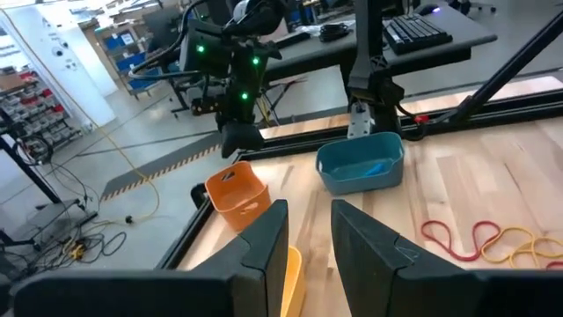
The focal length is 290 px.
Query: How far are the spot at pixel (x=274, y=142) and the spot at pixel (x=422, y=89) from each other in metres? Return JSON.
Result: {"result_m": 2.49}
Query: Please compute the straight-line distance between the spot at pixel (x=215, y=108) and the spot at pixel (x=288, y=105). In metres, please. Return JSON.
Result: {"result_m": 3.05}
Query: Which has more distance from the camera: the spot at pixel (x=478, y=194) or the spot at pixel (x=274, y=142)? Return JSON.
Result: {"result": "spot at pixel (x=274, y=142)"}
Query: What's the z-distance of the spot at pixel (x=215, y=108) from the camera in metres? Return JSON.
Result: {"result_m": 0.46}
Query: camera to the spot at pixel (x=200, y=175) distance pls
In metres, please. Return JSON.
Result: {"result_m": 2.73}
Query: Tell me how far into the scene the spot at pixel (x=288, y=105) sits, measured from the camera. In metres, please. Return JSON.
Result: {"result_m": 3.44}
